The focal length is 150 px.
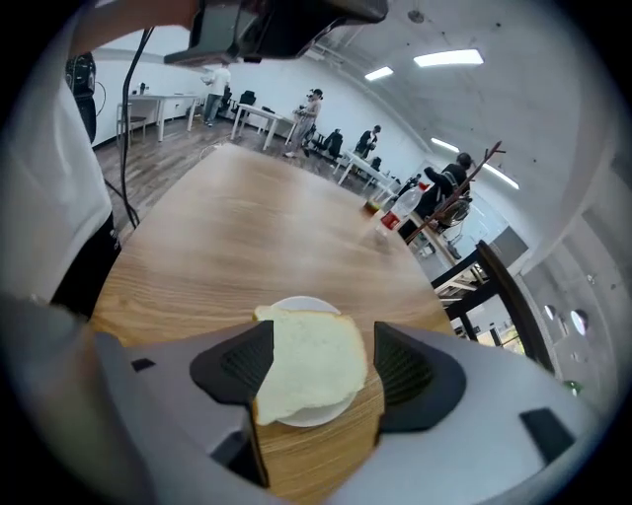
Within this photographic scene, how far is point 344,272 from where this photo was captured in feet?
1.070

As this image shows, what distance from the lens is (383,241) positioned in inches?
21.34

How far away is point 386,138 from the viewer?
15.368 feet

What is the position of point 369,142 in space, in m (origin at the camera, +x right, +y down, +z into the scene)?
(1.378, -2.975, 3.414)

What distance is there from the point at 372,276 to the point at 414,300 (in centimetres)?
17.3

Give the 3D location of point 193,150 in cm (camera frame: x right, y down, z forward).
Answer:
(-216.1, -174.9, 181.7)

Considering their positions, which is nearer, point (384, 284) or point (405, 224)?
point (384, 284)

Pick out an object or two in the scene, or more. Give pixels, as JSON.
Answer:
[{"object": "white plate", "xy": [314, 417]}]

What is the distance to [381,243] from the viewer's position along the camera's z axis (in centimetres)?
52.3

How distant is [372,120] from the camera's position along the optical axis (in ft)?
13.902

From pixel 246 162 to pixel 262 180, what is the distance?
121mm

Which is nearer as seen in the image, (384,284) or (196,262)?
(196,262)

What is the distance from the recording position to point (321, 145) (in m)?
4.603

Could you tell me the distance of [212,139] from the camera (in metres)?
2.333

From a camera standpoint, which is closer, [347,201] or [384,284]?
[384,284]

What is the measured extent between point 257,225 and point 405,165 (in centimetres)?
730.7

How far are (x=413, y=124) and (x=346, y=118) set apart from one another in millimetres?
2518

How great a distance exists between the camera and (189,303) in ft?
0.489
